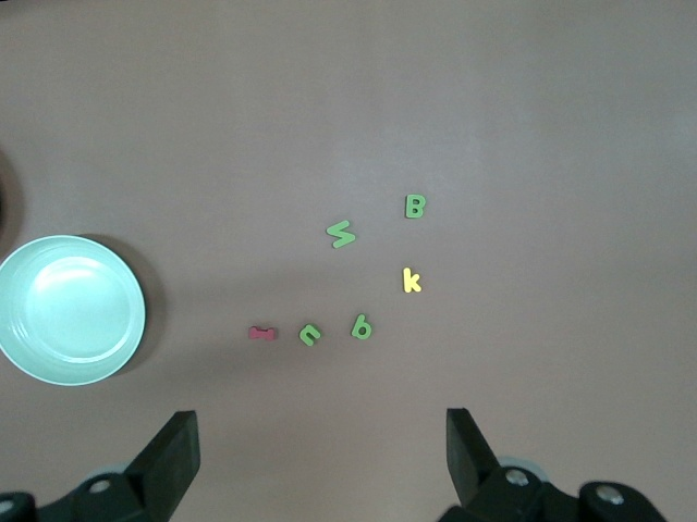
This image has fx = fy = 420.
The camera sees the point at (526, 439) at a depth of 0.61 m.
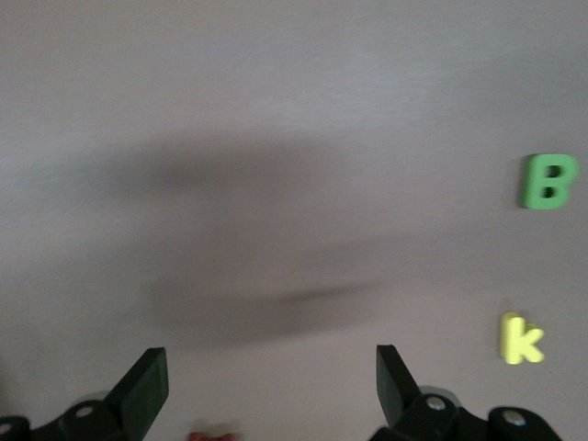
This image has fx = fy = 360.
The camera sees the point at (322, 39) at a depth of 0.18 m.
